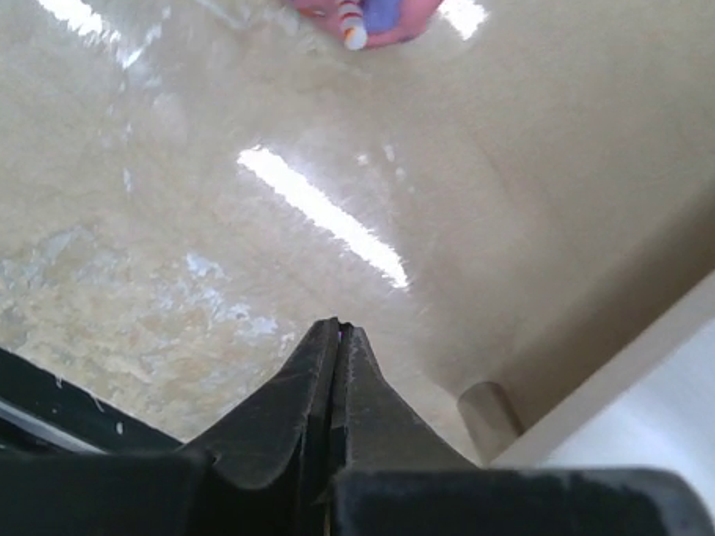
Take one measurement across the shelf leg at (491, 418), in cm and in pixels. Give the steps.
True span ≈ 2.2 cm
Edge pixels: (469, 430), (512, 407)
Span in the image = √((512 - 469)² + (430 - 407)²) = 49 px
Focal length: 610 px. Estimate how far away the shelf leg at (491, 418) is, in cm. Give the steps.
Distance = focal length · true span / span in the image = 610 · 2.2 / 49 = 27.4 cm
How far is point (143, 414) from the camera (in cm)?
27.0
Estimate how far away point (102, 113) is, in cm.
21.3
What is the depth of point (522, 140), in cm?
24.1
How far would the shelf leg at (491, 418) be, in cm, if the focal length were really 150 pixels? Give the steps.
Distance = focal length · true span / span in the image = 150 · 2.2 / 49 = 6.7 cm
